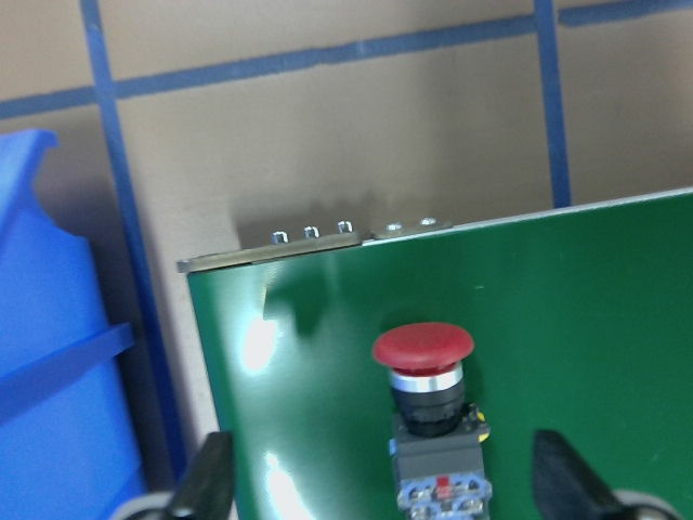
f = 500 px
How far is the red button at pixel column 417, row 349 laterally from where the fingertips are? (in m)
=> 0.016 meters right
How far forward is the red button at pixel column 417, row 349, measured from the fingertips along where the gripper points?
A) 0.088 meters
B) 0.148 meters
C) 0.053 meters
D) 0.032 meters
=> C)
